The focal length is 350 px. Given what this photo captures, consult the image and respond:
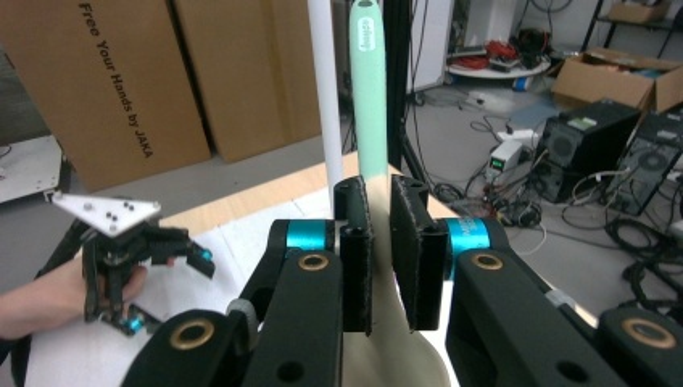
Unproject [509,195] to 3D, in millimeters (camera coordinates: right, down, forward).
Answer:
(768, 13, 1589)

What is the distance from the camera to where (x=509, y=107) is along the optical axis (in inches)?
94.80

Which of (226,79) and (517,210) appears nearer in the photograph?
(517,210)

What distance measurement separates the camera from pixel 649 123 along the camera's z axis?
142.8 cm

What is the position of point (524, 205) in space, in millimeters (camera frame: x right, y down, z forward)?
(792, 54, 1506)

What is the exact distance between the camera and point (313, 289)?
0.06m

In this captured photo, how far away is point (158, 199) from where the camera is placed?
1.71 m

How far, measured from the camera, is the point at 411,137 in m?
2.11

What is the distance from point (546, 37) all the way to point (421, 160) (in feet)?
5.71

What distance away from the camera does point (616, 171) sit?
1.42 m

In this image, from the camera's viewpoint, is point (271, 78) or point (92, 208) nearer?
point (92, 208)

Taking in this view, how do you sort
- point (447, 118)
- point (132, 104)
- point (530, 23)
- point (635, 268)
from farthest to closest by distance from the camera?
point (530, 23) > point (447, 118) > point (132, 104) > point (635, 268)

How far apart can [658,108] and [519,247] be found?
4.790 feet

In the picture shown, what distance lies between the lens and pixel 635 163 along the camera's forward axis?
1375 millimetres

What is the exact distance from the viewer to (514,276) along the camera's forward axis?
0.06 metres

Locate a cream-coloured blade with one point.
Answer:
[403,339]

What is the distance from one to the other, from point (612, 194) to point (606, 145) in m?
0.21

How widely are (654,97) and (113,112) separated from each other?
2858 mm
